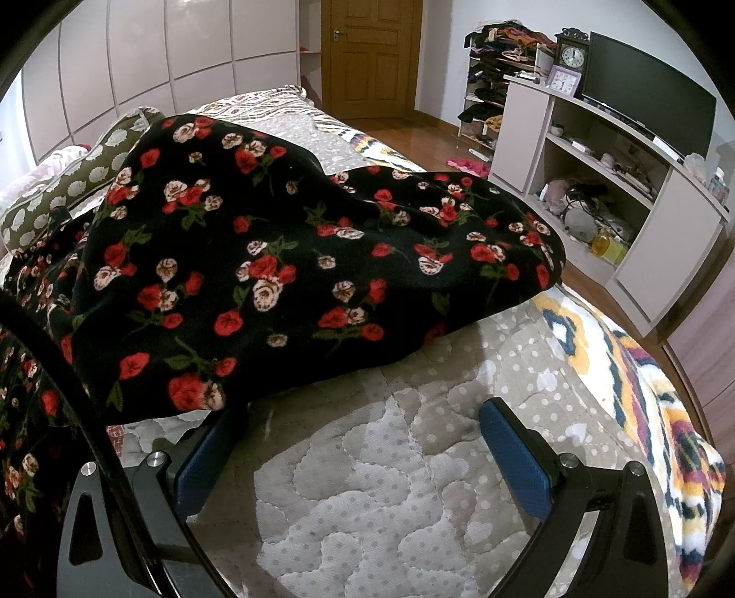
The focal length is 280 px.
- Need depth of the surface at (343, 524) from the camera. Answer in a sentence.
- From the viewpoint of this photo, the surface at (343, 524) is 0.075 metres away.
- How far into the scene is the surface at (201, 162), counting from the camera? Answer in a sentence.
- From the viewpoint of this photo, the surface at (201, 162) is 0.115 metres away.
- how much further back is the surface at (302, 143) compared to the surface at (442, 402)
Answer in a sentence.
- The offset in depth of the surface at (302, 143) relative to the surface at (442, 402) is 0.187 metres.
- distance from camera to the surface at (198, 530)? Answer in a sentence.
- The camera is separated from the surface at (198, 530) by 0.067 metres.
- What's the straight distance from the surface at (302, 143) over to the surface at (343, 524)? Answer in a sentence.
- The estimated distance from the surface at (343, 524) to the surface at (302, 143) is 0.357 metres.
- Could you estimate how far the surface at (534, 337) is from the camera? Answer in a sentence.
- The distance between the lens and the surface at (534, 337) is 0.123 metres.
